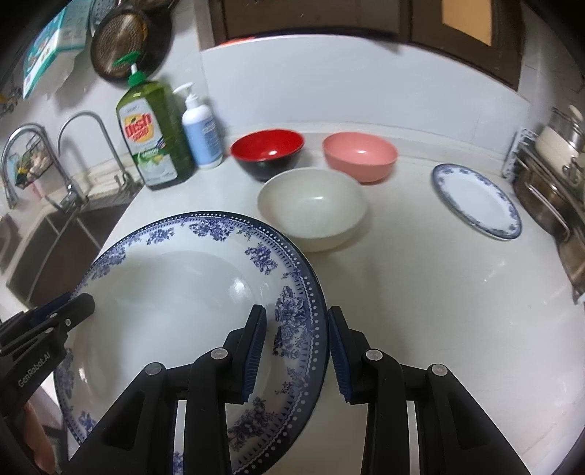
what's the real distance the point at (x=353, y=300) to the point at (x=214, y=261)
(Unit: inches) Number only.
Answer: 5.5
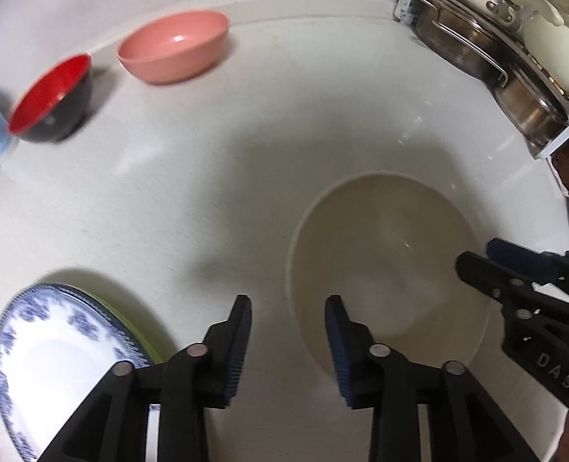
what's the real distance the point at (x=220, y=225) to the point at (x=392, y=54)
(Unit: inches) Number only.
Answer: 13.5
